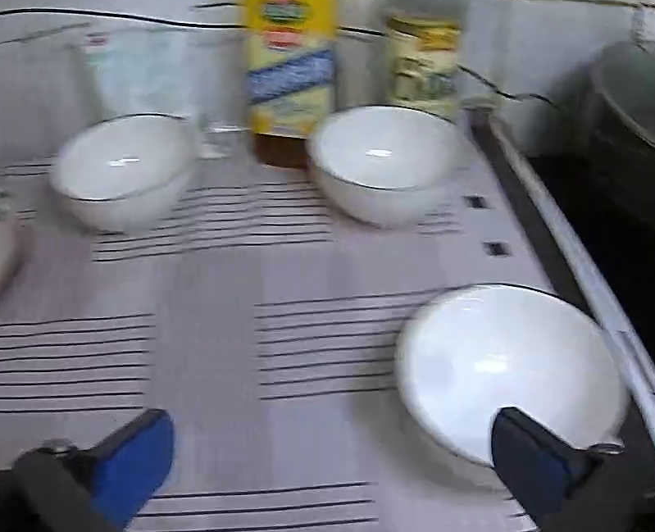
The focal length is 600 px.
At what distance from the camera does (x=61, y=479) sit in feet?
0.26

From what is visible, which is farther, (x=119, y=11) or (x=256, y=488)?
(x=119, y=11)

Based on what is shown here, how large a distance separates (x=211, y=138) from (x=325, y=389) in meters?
0.29

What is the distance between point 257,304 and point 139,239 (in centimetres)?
12.1

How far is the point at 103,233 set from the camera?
469 millimetres

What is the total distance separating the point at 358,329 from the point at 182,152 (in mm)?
211

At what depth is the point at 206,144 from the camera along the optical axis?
0.55m

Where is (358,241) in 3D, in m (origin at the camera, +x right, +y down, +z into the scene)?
(0.024, -0.019, 0.461)

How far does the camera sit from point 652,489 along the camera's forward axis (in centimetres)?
7.6

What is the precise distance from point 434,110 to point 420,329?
24.6 centimetres

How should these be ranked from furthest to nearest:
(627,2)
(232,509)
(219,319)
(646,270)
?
(627,2) > (646,270) > (219,319) > (232,509)

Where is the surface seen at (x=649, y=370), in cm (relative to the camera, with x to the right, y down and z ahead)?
(21.9, 7.0, 36.7)

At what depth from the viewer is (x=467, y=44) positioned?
0.55 metres

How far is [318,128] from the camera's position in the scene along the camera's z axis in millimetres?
469

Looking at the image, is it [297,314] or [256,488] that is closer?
[256,488]

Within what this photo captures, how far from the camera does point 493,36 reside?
549 millimetres

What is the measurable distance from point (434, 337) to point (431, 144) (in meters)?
0.21

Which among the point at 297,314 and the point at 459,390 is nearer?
the point at 459,390

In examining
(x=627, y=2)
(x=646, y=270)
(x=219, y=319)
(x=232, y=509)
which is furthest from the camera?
(x=627, y=2)

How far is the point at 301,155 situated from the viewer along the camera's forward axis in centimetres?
52.4

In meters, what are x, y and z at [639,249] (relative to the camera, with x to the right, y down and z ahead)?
(0.254, -0.015, 0.450)

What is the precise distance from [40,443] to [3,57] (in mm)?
377

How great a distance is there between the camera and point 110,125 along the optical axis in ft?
1.61
